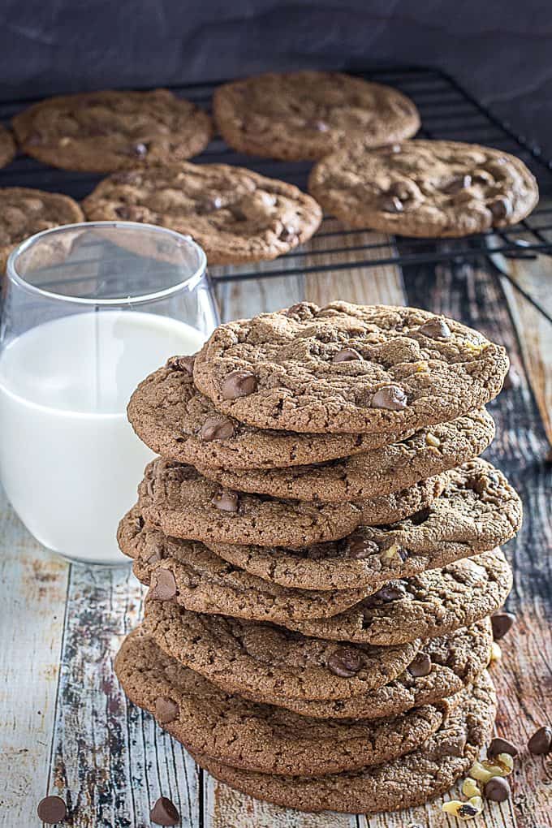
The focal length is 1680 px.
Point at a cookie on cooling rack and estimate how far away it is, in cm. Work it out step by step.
Pixel: (212, 208)
Endpoints: (91, 193), (317, 224)
Apparent size = sqrt((317 - 91)**2 + (224 - 193)**2) = 228 px
Physical size ~ 9.6 cm
Distance = focal length * physical size / apparent size = 1680 * 9.6 / 228 = 70.7 cm
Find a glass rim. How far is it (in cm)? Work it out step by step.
Pixel: (114, 300)
Endpoints: (6, 267), (206, 262)
Apparent size = sqrt((206 - 6)**2 + (267 - 262)**2) = 200 px
Physical size ~ 6.9 cm
Distance = focal length * physical size / apparent size = 1680 * 6.9 / 200 = 58.0 cm
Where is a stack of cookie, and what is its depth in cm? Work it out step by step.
Pixel: (323, 554)
Endpoints: (319, 808), (327, 306)
Apparent size = sqrt((327 - 319)**2 + (808 - 306)**2) = 502 px
Physical size ~ 15.4 cm
Distance = focal length * physical size / apparent size = 1680 * 15.4 / 502 = 51.5 cm
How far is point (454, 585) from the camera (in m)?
0.532
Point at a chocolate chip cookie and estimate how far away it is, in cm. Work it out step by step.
Pixel: (261, 723)
Endpoints: (122, 687), (413, 748)
Apparent size = sqrt((413 - 122)**2 + (748 - 687)**2) = 297 px
Physical size ~ 9.3 cm
Distance = focal length * physical size / apparent size = 1680 * 9.3 / 297 = 52.6 cm
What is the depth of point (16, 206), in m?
0.709
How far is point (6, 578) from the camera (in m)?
0.616
